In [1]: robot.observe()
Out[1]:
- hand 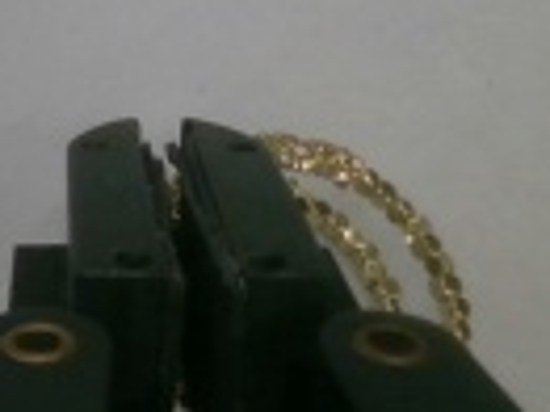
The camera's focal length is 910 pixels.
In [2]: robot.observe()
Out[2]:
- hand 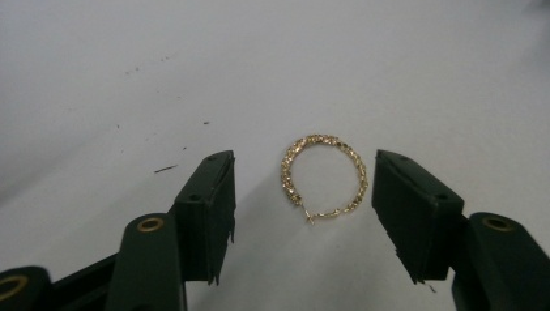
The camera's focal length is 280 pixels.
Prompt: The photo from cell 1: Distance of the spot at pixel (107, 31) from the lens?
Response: Maybe 14.6 centimetres.

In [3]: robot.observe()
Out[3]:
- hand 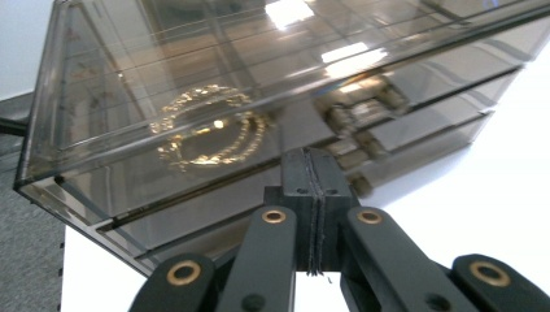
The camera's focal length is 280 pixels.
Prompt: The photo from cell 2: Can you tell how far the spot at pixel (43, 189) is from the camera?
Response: The spot at pixel (43, 189) sits about 12.7 centimetres away.

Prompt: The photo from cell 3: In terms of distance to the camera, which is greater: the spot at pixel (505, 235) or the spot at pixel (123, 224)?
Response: I'd go with the spot at pixel (505, 235).

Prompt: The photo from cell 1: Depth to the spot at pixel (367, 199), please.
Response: Somewhere near 13.3 centimetres.

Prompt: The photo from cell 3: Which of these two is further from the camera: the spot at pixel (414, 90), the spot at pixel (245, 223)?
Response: Looks like the spot at pixel (245, 223).

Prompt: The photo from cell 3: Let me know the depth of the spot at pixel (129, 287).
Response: That's 15.9 centimetres.

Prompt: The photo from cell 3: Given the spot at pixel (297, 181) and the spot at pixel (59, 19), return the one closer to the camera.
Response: The spot at pixel (297, 181) is closest.

